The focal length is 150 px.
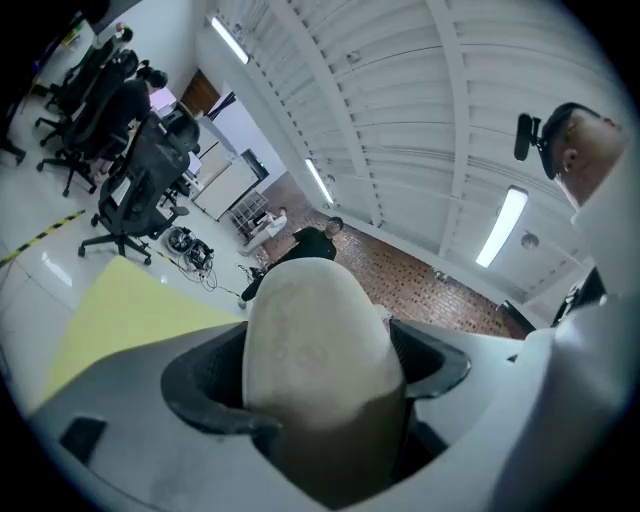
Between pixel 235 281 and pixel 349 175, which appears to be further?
pixel 349 175

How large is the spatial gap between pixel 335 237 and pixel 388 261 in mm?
1446

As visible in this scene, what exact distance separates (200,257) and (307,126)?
2.99 meters

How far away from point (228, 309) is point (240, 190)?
362.0 cm

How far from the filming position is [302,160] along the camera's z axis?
11.510 ft

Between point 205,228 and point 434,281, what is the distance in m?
4.54

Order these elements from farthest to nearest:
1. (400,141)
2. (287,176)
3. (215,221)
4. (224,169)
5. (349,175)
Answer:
(287,176) > (215,221) > (224,169) > (349,175) > (400,141)

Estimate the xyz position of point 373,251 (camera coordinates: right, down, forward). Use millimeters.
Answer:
(1092, -1, 2995)

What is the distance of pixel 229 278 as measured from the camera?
2.19 metres

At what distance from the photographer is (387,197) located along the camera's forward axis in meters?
2.58

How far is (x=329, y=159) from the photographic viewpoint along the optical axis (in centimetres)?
292.5

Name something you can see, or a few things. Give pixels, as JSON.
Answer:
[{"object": "case", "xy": [312, 329]}]

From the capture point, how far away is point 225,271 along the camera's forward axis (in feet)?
7.36

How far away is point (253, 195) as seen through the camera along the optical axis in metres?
5.52

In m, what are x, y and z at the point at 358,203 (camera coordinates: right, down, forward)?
(0.928, -1.164, 3.506)

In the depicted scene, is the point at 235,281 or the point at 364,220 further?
the point at 364,220

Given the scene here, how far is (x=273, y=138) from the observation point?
3.02 metres

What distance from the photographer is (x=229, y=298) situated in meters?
1.76
